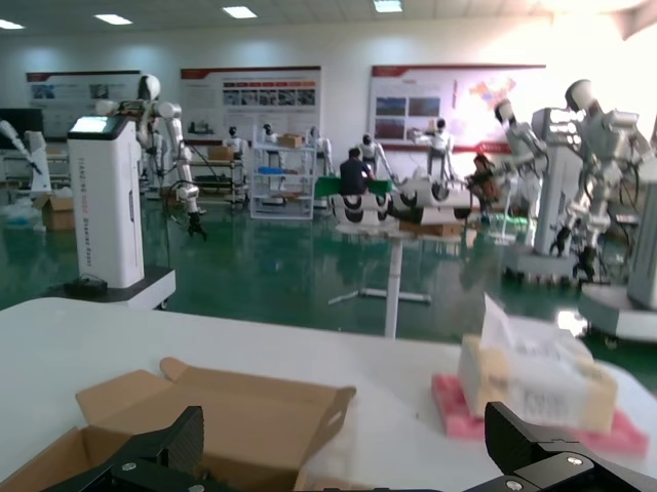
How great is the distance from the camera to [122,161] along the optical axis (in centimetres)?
209.9

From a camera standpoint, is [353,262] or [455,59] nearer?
[353,262]

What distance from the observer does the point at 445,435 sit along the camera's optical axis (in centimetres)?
49.2

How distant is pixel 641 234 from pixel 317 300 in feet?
6.367

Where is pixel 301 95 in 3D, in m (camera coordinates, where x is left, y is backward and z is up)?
(0.456, -6.314, 2.403)

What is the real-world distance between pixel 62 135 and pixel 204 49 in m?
2.725

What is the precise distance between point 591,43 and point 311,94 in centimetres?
407.1

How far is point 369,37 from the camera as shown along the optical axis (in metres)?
6.086

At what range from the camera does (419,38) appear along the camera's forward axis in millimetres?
5977

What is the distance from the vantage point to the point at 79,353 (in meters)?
0.665

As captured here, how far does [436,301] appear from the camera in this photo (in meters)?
2.816

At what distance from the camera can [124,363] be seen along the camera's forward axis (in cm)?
63.8

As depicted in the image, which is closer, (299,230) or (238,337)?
(238,337)

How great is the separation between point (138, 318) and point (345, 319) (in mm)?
1840

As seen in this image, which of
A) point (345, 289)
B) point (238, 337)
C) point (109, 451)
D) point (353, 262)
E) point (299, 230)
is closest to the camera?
point (109, 451)

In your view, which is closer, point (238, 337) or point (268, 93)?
point (238, 337)

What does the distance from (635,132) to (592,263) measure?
650 millimetres

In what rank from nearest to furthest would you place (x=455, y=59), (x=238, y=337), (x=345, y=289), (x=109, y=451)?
(x=109, y=451) → (x=238, y=337) → (x=345, y=289) → (x=455, y=59)

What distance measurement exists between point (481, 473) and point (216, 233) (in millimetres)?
4732

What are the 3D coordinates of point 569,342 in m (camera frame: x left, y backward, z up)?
(-0.308, -0.514, -0.122)

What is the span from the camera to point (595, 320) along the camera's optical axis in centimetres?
210.6

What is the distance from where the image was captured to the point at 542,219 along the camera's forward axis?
297.0 centimetres

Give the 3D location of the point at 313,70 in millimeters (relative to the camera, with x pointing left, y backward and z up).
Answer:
(260, -6241, 2779)
